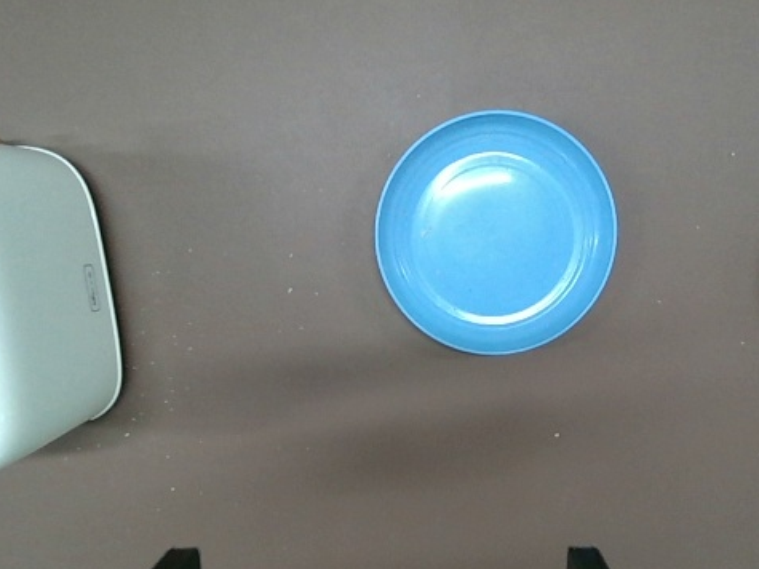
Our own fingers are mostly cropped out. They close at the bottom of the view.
**Question:** Lining up with the toaster — what's the left/right and up/down move for the gripper?
**Answer:** 255 millimeters left, 52 millimeters up

**Question:** What's the move from fingertips to the blue plate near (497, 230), per gripper axis?
**Answer:** 70 millimeters right, 111 millimeters up, 366 millimeters forward

**Question:** Is the gripper going to be short of the toaster even after moving 300 millimeters in the direction it points? True or false?
**Answer:** false

